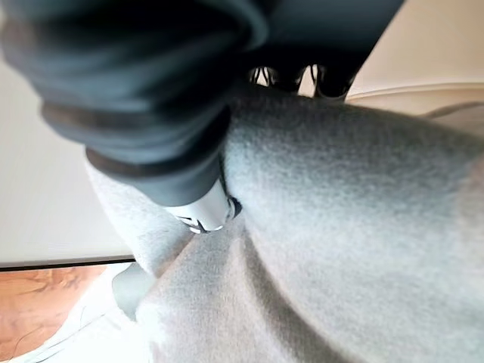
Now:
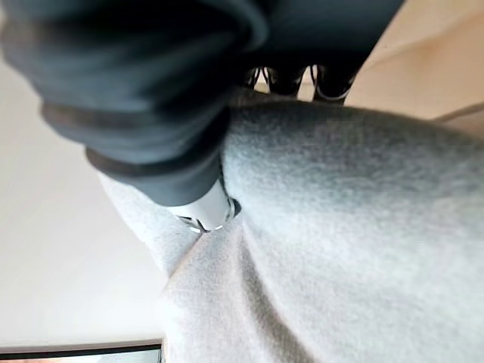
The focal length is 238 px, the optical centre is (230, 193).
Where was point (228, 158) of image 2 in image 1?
moved
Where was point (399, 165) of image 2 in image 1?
moved
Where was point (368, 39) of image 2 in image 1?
on the gripper
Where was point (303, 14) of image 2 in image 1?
on the gripper
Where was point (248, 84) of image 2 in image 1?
on the gripper
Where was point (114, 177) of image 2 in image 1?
on the gripper
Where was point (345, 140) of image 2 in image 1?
moved
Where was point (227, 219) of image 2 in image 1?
moved
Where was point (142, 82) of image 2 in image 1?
on the gripper
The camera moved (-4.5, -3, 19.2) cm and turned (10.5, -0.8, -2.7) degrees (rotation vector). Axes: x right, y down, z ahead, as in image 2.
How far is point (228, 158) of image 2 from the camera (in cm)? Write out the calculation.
Match in image 1: it moved, so can't triangulate
Depth ~ 9.5 cm
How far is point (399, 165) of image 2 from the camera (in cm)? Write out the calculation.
Match in image 1: it moved, so can't triangulate
Depth ~ 7.2 cm
